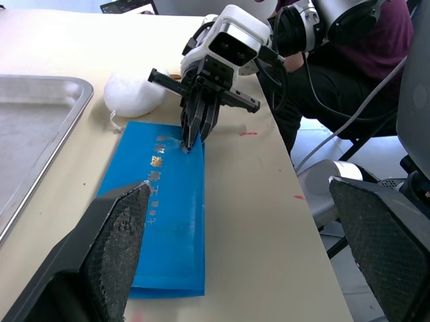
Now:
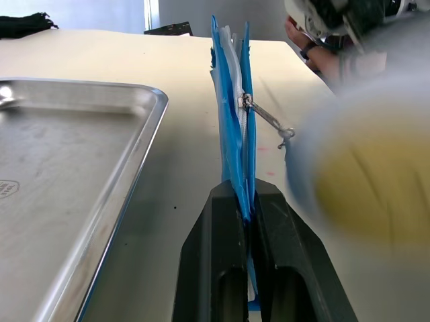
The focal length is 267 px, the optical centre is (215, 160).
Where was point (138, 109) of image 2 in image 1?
[69, 99]
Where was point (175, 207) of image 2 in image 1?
[84, 184]
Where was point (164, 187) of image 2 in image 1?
[78, 168]
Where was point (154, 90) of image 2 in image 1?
[82, 82]
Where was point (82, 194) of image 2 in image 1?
[11, 178]
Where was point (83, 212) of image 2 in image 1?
[11, 192]
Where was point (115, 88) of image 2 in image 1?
[47, 81]
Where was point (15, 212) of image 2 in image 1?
out of view
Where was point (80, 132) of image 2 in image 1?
[16, 123]
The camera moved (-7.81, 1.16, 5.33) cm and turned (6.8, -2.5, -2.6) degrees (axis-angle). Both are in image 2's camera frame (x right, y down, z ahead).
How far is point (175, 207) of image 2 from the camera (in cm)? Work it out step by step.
Match in image 1: (84, 184)
Lens distortion: small
Without the rotation = (84, 184) rotated by (-6.8, 2.5, 2.6) degrees = (95, 210)
Shift in x = 95 - 175 = -80 px
Pixels from centre = 95 - 215 = -120 px
Depth = (focal length * move right - pixels from centre * move ahead) / shift = (267 * (-7.81) - (-120) * 5.33) / (-80) = (-2085.27 - (-639.6)) / (-80) = -1445.67 / (-80) = 18.1 cm
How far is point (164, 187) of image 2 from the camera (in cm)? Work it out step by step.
Match in image 1: (78, 168)
Lens distortion: small
Without the rotation = (78, 168) rotated by (-6.8, 2.5, 2.6) degrees = (90, 194)
Shift in x = 90 - 164 = -74 px
Pixels from centre = 90 - 215 = -125 px
Depth = (focal length * move right - pixels from centre * move ahead) / shift = (267 * (-7.81) - (-125) * 5.33) / (-74) = (-2085.27 - (-666.25)) / (-74) = -1419.02 / (-74) = 19.2 cm
